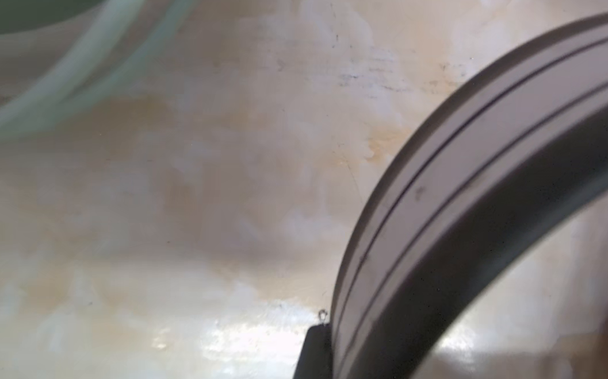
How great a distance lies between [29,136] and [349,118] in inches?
4.20

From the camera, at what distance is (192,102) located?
13.4 centimetres

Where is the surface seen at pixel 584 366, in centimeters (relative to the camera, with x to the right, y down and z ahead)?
(11.7, 6.8, 16.2)

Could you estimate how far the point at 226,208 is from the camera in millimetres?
142

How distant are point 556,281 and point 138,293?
15.9 centimetres

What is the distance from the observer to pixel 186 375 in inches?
6.00

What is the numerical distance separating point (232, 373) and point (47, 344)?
6.3cm

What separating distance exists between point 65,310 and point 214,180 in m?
0.064

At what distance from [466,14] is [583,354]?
0.139 metres

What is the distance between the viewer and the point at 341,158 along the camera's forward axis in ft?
0.462

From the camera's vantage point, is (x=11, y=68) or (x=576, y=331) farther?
(x=576, y=331)

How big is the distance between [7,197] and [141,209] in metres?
0.042

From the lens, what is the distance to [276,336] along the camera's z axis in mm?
152

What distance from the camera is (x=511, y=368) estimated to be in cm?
16.0

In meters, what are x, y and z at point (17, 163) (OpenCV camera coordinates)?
(-0.093, -0.009, 0.135)

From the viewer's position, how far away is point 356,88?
0.136 metres

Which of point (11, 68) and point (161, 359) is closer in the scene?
point (11, 68)

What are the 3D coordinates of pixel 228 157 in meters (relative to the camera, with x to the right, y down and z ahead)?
(-0.026, -0.012, 0.139)

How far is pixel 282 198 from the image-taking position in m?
0.142

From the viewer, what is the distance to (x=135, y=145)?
13.6 centimetres
